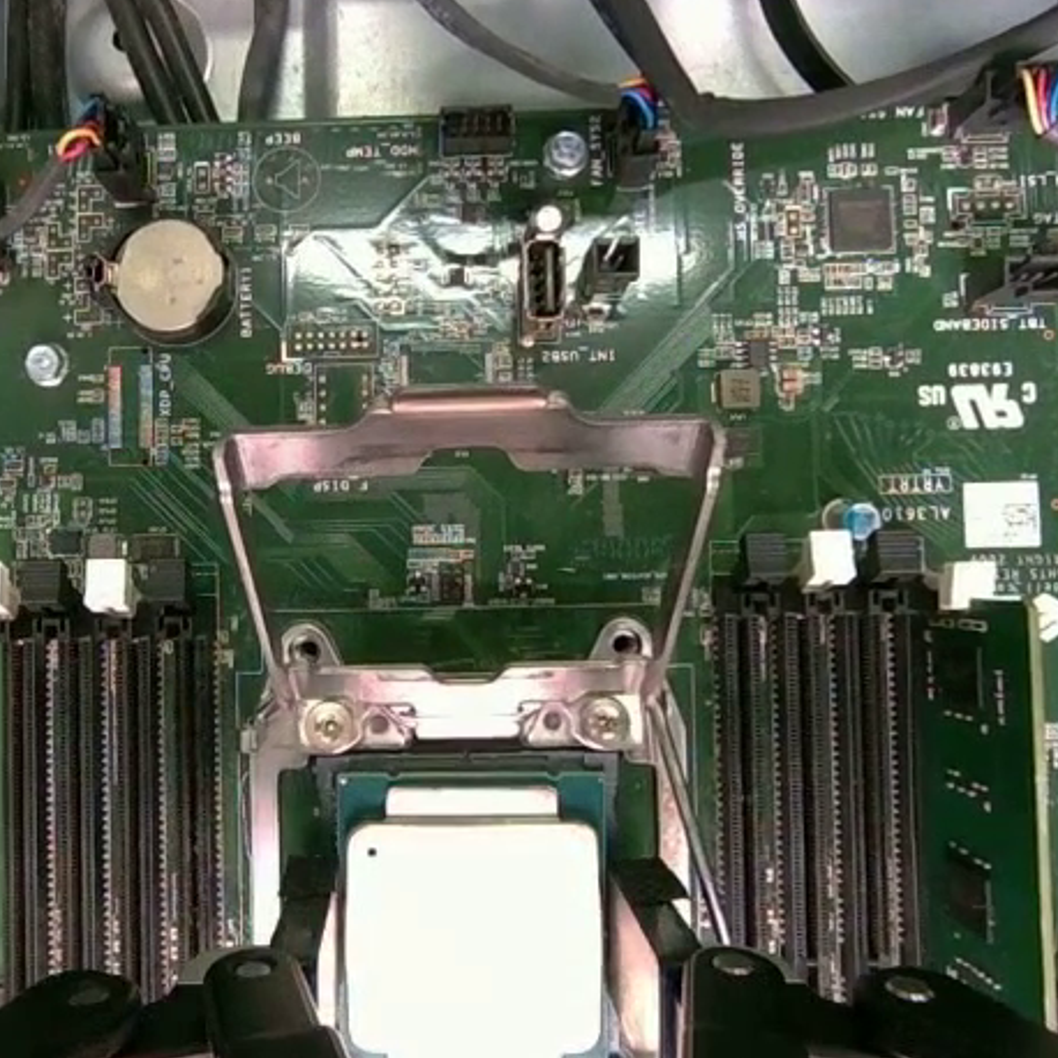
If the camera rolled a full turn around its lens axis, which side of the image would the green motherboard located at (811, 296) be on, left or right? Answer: right
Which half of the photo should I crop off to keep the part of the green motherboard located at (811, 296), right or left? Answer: left
